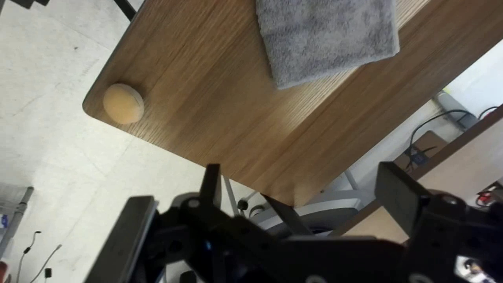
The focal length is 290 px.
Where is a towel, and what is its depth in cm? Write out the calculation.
Pixel: (329, 35)
Endpoints: (264, 45), (397, 33)
Size in the image = sqrt((397 - 264)^2 + (45 - 33)^2) = 134 px
True size: about 16.3 cm
Distance = focal length * true size / size in the image = 290 * 16.3 / 134 = 35.3 cm
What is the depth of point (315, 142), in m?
0.500
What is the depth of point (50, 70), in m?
1.020
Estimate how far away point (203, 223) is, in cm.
10.1
